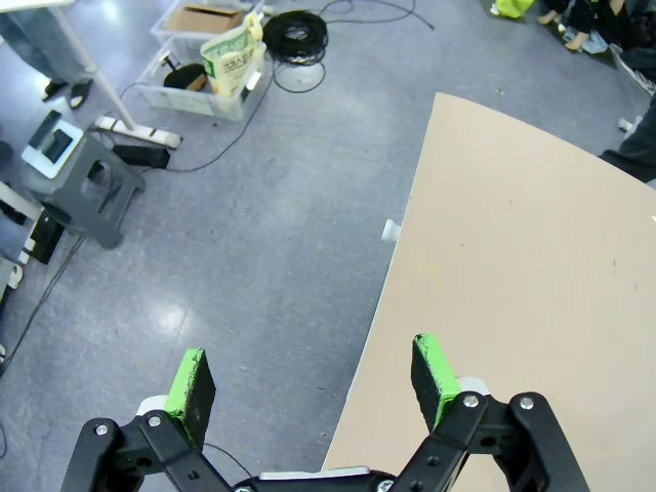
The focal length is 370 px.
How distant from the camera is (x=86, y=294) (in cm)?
137.6

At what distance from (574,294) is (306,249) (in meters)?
1.098

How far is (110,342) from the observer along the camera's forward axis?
1323 millimetres

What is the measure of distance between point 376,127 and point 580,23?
1657 millimetres

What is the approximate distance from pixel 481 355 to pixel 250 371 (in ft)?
3.484

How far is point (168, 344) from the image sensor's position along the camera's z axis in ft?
4.338

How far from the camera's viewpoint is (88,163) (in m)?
1.079

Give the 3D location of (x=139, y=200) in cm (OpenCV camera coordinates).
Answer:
(-87.6, -28.9, 148.6)

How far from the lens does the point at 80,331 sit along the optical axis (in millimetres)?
1334

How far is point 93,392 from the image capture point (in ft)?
4.152

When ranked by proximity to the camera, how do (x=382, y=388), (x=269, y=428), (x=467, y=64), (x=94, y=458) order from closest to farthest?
(x=94, y=458) < (x=382, y=388) < (x=269, y=428) < (x=467, y=64)

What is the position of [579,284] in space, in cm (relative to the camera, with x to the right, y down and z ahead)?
(32.2, 2.6, 41.5)

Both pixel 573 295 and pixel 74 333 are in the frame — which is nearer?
pixel 573 295

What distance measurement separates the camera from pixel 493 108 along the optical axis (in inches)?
63.15

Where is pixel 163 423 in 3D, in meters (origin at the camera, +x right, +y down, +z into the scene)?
(-0.046, 0.043, 0.086)

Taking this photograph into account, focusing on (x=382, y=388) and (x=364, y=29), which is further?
(x=364, y=29)

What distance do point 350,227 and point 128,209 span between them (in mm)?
992

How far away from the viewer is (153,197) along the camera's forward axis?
1490 millimetres

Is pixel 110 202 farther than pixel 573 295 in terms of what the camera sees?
Yes

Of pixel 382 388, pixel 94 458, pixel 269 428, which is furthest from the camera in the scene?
pixel 269 428

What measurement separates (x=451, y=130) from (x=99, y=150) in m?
1.227

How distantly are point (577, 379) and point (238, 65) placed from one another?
5.018 feet

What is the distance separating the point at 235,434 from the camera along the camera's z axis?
1.226 meters
